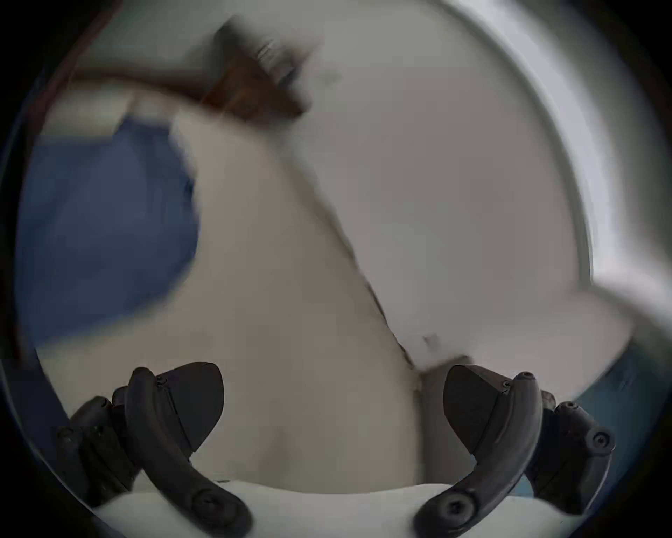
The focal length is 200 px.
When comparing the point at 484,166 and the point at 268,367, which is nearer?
the point at 268,367

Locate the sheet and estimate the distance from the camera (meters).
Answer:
(272, 327), 0.500 meters

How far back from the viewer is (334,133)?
3.862 ft

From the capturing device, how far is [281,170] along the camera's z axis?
983 millimetres

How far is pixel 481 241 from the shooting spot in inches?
44.00

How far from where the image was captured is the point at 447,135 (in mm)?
978

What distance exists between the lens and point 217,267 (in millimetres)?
429

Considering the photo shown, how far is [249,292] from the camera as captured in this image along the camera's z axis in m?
0.48

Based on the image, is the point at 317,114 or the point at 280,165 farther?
the point at 317,114

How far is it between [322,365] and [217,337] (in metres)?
0.35

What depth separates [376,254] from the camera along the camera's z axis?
1.35 m

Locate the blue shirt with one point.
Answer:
(101, 237)

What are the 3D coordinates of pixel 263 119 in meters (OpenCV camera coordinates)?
(-0.590, -1.219, 1.249)

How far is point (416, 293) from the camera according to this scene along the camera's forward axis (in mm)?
1351

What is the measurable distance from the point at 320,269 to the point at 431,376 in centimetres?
131.0

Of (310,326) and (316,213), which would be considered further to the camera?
(316,213)

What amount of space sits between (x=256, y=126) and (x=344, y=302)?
155.4 cm

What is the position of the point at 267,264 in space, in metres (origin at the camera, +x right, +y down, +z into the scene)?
(-0.215, -0.016, 0.601)

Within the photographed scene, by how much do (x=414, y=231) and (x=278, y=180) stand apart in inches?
35.09
